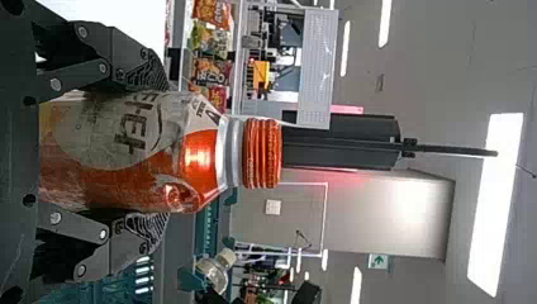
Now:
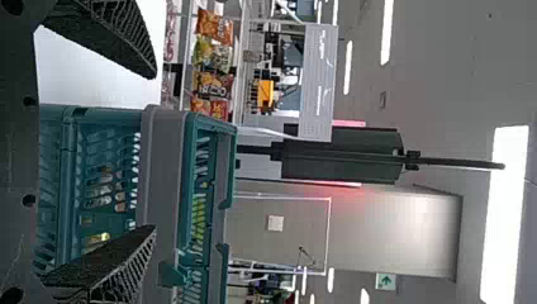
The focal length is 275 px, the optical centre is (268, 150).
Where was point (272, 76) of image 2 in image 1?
[268, 57]
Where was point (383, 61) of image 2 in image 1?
[381, 43]
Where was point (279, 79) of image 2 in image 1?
[275, 59]
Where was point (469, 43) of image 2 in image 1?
[469, 27]
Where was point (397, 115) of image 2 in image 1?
[393, 99]
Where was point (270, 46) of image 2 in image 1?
[266, 25]
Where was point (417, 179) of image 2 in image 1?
[412, 164]
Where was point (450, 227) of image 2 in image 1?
[442, 210]
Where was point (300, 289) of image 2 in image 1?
[295, 267]
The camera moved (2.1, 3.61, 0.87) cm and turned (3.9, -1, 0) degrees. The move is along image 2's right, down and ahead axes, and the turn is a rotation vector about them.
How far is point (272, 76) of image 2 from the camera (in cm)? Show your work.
In image 1: (268, 57)
Lens distortion: small
Corrected for the turn = (268, 57) rotated by (-3.9, 1, 0) degrees = (273, 77)
Shift in x = 273 - 272 = 1 px, too small to triangulate
Estimated depth ≈ 796.3 cm
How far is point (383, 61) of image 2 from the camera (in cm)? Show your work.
In image 1: (381, 43)
Lens distortion: small
Corrected for the turn = (381, 43) rotated by (-3.9, 1, 0) degrees = (384, 63)
Shift in y = 63 - 61 = 2 px, too small to triangulate
Estimated depth ≈ 435.8 cm
